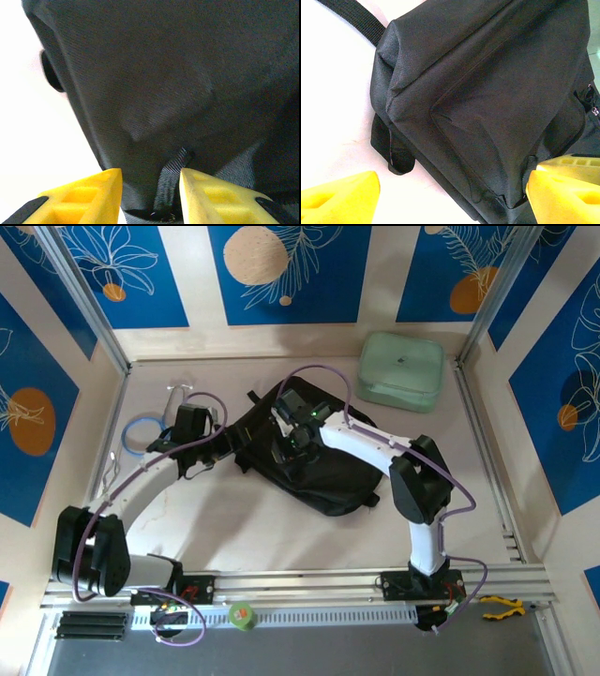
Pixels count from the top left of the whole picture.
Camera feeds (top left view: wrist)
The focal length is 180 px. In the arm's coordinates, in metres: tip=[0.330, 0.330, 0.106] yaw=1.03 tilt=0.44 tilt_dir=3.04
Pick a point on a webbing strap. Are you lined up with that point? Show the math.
Webbing strap: at (170, 179)
Where the gripper would land: (154, 169)
Offset right in the image ~ 0.009 m
Offset up in the image ~ -0.005 m
Image right, in the arm's axes = (cos(yaw), sin(yaw)) = (cos(1.03), sin(1.03)) = (0.515, 0.857)
Image up, in the arm's axes = (-sin(yaw), cos(yaw)) = (-0.857, 0.515)
Move = offset right * image right + offset up * image up = 0.009 * (0.515, 0.857) + (-0.005) * (-0.857, 0.515) = (0.009, 0.005) m
New position = tip + move = (0.330, 0.330) + (0.009, 0.005) = (0.339, 0.335) m
Distance to move = sqrt(0.009**2 + 0.005**2) = 0.010 m
Lined up (within 0.02 m)? 0.010 < 0.02, so yes
